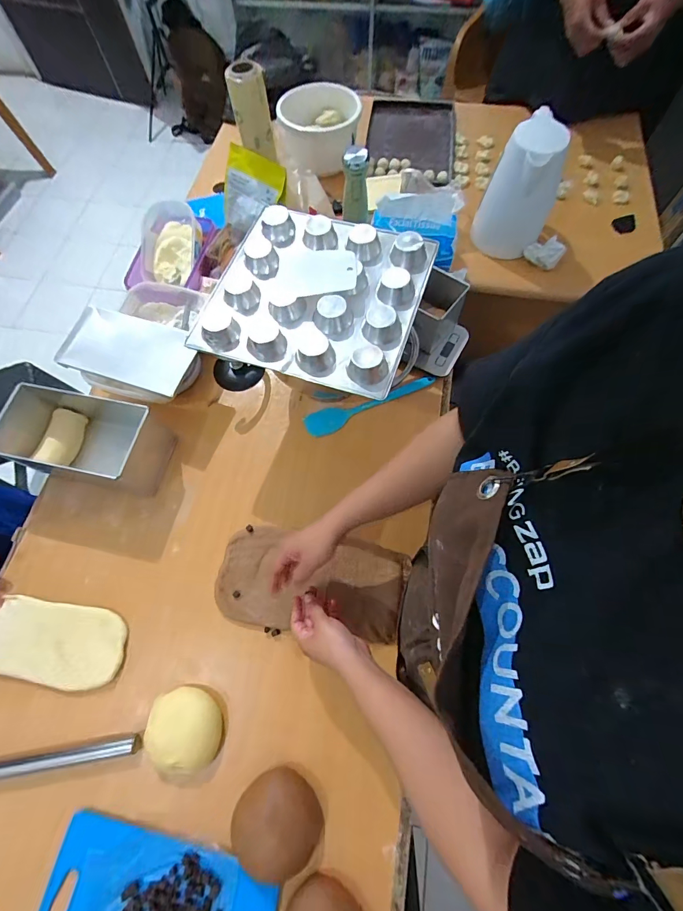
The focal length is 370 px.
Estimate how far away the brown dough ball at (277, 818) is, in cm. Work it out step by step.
Edge pixels: (280, 765), (280, 885)
Real size ≈ 15.8 cm
Size in pixels = 885 - 765 = 120 px
Depth = focal length × real size / size in pixels = 370 × 15.8 / 120 = 48.7 cm
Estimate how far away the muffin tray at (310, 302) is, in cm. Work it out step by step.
Edge pixels: (224, 271), (413, 324)
Real size ≈ 29.5 cm
Size in pixels = √((413 - 224)² + (324 - 271)²) = 196 px
Depth = focal length × real size / size in pixels = 370 × 29.5 / 196 = 55.7 cm
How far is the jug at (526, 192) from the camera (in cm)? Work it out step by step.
Edge pixels: (551, 111), (488, 256)
Real size ≈ 33.7 cm
Size in pixels = √((551 - 488)² + (256 - 111)²) = 158 px
Depth = focal length × real size / size in pixels = 370 × 33.7 / 158 = 78.9 cm
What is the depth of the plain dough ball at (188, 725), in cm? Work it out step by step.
Edge pixels: (183, 685), (183, 775)
Real size ≈ 12.9 cm
Size in pixels = 775 - 685 = 90 px
Depth = focal length × real size / size in pixels = 370 × 12.9 / 90 = 53.0 cm
